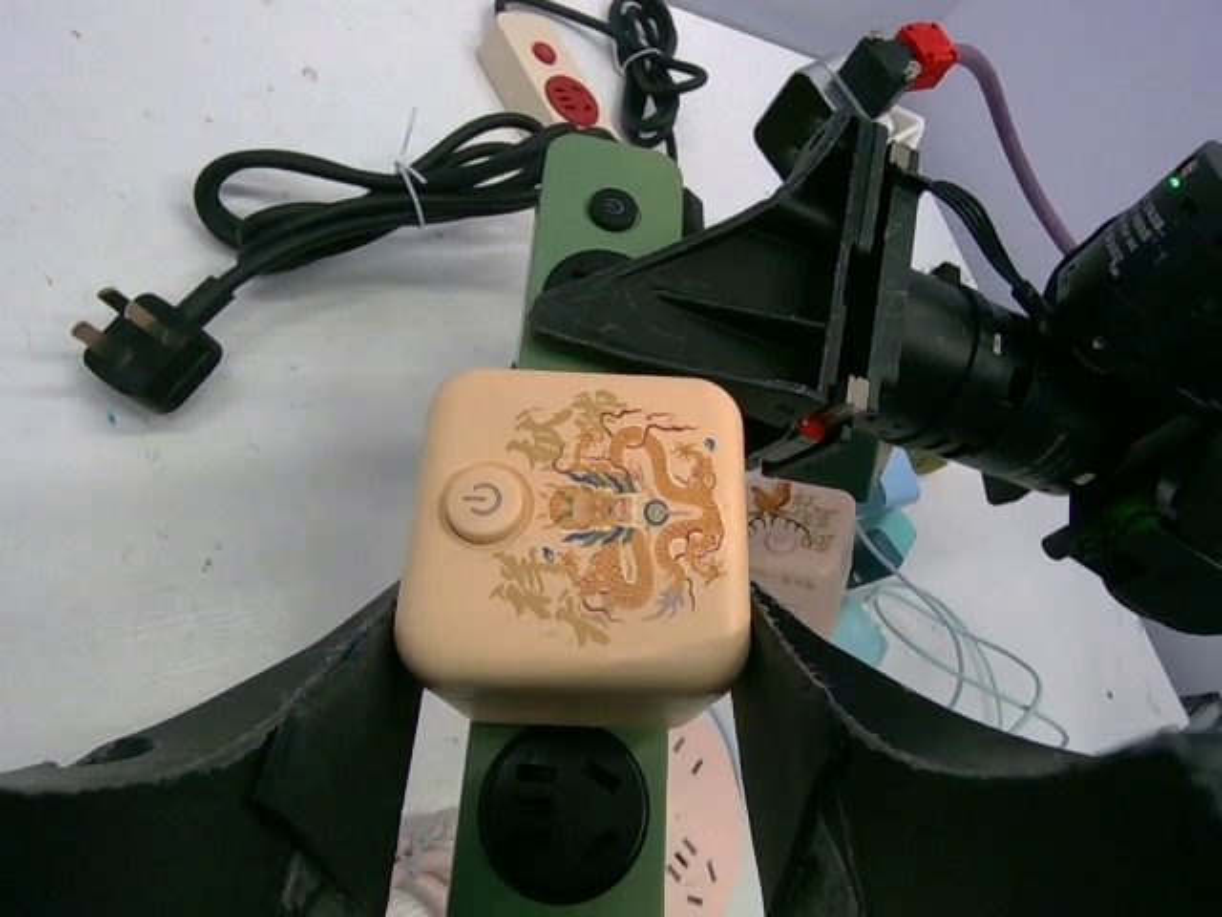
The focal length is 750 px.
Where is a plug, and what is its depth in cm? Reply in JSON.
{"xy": [155, 352], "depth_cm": 26.0}
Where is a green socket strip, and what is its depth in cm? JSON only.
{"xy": [613, 195], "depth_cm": 22.5}
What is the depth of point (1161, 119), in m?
0.66
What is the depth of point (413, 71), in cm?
42.0
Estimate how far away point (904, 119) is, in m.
0.27
